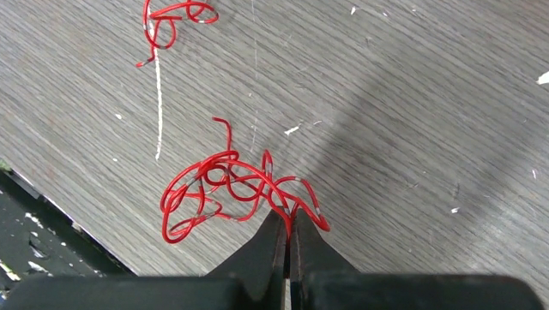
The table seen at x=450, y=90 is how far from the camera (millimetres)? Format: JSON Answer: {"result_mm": 149}
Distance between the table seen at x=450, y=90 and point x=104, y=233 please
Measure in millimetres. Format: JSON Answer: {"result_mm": 190}
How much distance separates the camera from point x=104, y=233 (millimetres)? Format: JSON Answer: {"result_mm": 209}
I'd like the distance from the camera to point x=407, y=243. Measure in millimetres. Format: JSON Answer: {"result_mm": 159}
